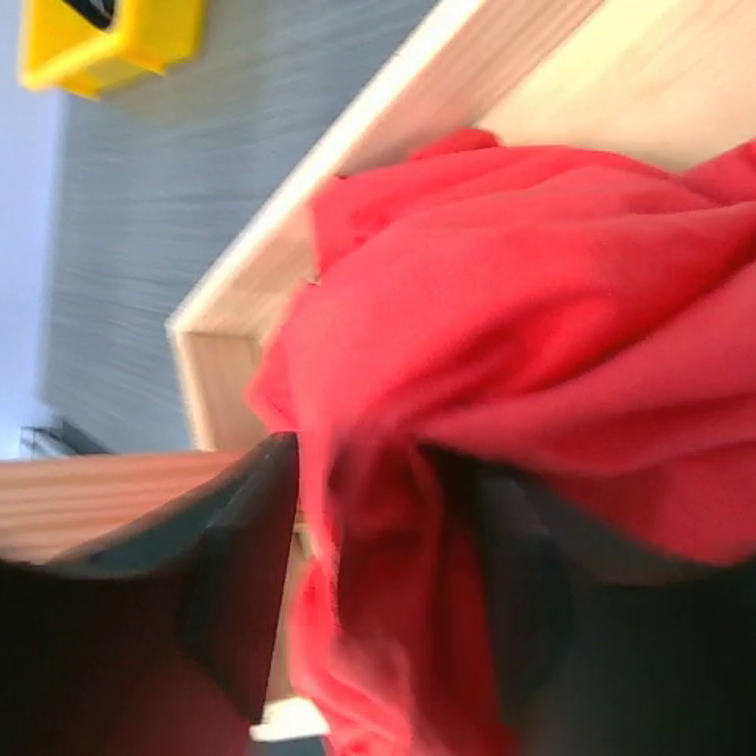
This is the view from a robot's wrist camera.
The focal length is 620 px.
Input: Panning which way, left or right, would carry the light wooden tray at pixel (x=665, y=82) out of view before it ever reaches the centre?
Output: Left
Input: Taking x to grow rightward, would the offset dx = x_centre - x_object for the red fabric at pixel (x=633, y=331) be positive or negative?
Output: Negative
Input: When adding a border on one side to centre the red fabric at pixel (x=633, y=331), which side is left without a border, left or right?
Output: Left
